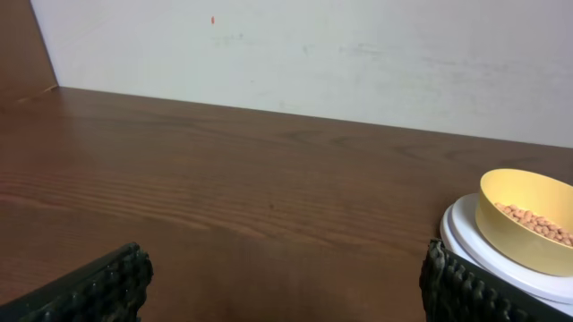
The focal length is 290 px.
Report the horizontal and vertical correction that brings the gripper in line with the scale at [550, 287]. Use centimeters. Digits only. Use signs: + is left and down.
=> -22.9, 13.8
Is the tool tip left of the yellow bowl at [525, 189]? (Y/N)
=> Y
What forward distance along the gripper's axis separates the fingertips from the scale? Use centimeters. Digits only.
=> 10.8
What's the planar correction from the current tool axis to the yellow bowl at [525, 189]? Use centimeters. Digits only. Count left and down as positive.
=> -26.5, 9.7
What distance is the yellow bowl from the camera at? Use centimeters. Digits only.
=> 32.1
